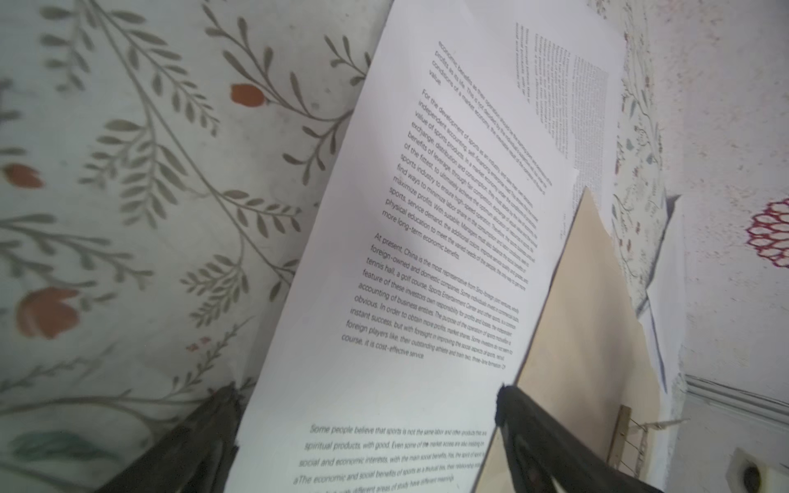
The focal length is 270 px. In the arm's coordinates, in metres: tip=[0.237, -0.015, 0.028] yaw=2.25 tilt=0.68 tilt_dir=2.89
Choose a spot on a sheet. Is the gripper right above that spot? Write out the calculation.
Sheet: pixel (417, 295)
Spot straight below the gripper: (333, 368)
Gap right in the image ≈ 0.048 m
Gap up in the image ≈ 0.023 m
Image right, in the arm's axes = (cos(yaw), sin(yaw)) = (cos(2.25), sin(2.25)) = (-0.628, 0.778)
Image up, in the arm's axes = (-sin(yaw), cos(yaw)) = (-0.778, -0.628)
Move = gap right × image right + gap up × image up = 0.048 × (-0.628, 0.778) + 0.023 × (-0.778, -0.628) = (-0.048, 0.023) m
Goal = tip + move = (0.237, -0.015) + (-0.048, 0.023) = (0.189, 0.008) m
Distance to move = √((-0.048)² + 0.023²) = 0.053 m
Lined up (within 0.02 m)? 0.053 ≥ 0.02, so no
